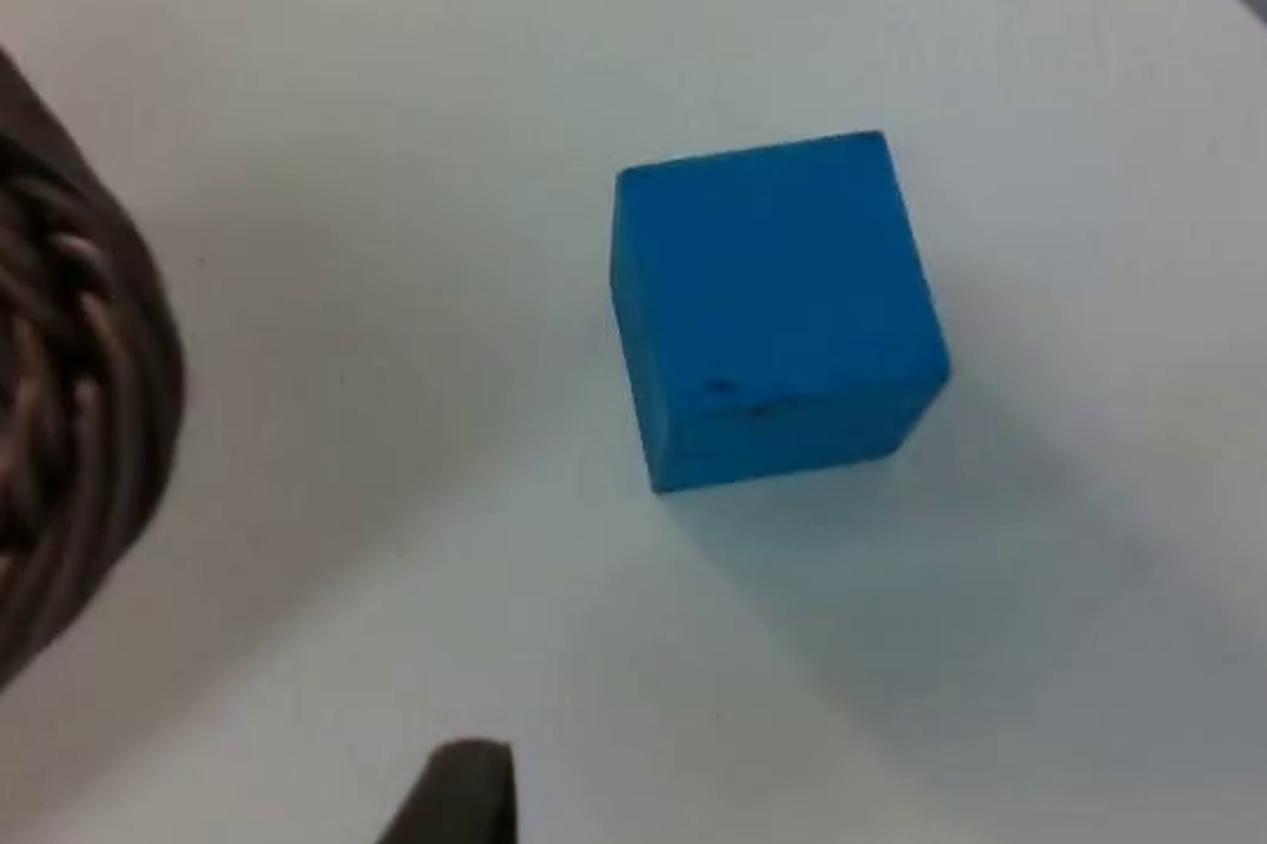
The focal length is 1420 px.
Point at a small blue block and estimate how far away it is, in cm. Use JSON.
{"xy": [775, 303], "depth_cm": 25.5}
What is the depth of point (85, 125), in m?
0.328
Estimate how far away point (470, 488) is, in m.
0.300
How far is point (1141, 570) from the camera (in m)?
0.303
